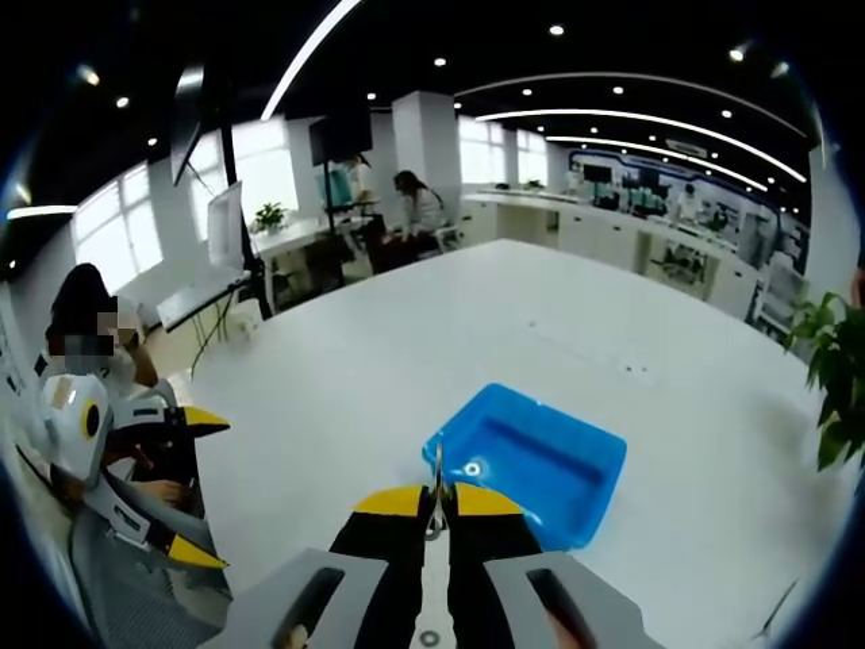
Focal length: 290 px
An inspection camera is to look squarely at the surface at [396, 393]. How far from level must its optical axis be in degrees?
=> 90°.
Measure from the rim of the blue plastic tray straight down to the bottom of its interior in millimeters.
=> 48 mm.
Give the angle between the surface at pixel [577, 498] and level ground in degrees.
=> 1°.
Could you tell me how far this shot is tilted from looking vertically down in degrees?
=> 61°.
